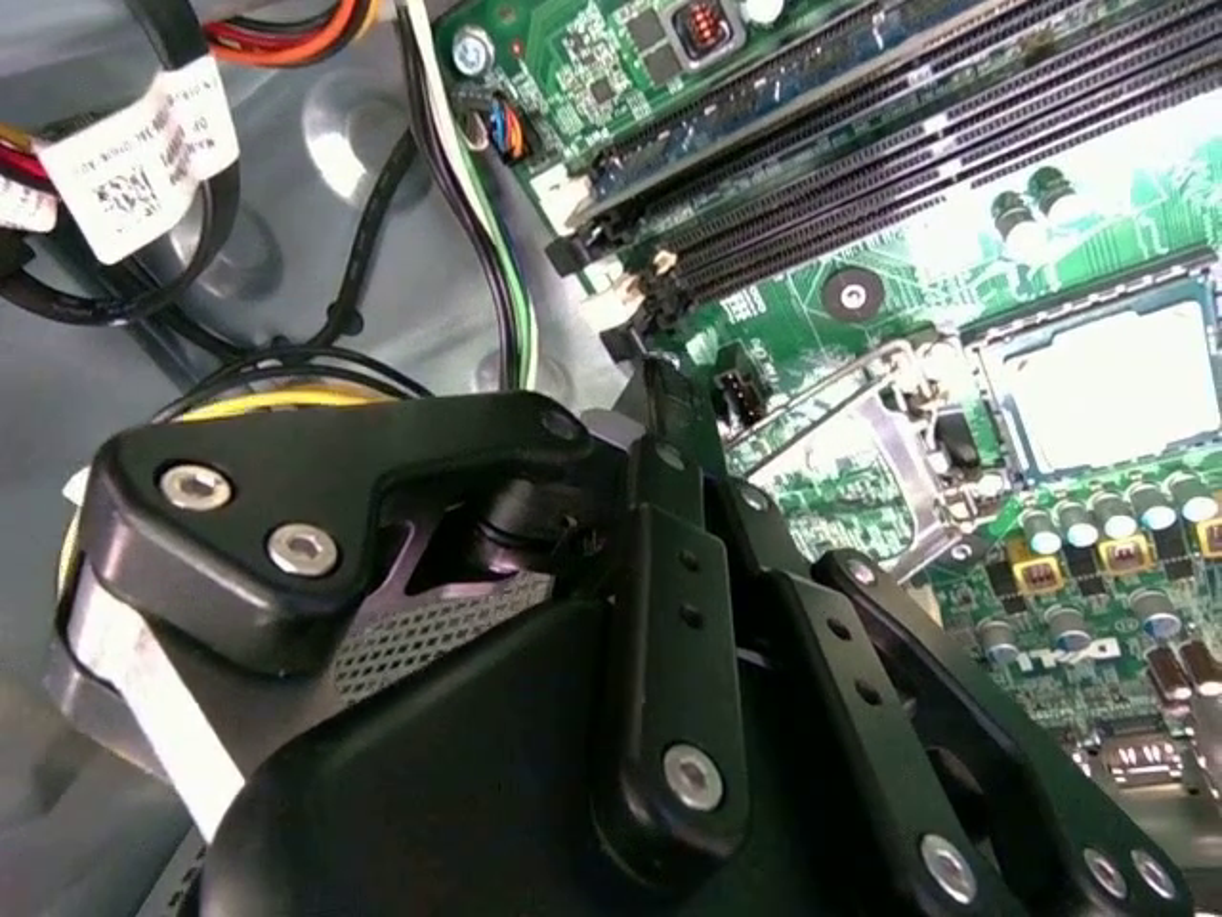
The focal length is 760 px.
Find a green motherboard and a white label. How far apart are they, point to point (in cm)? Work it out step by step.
Green motherboard: at (1054, 266), depth ≈ 14.0 cm
White label: at (128, 172), depth ≈ 7.7 cm
Difference across the image ≈ 13.3 cm
Depth difference = 14.0 - 7.7 = 6.3 cm
Straight-line distance = √(difference across the image² + depth difference²) = √(13.3² + 6.3²) = 14.7 cm
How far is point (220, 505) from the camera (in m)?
0.072
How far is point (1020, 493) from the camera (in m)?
0.170
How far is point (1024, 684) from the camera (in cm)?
21.0
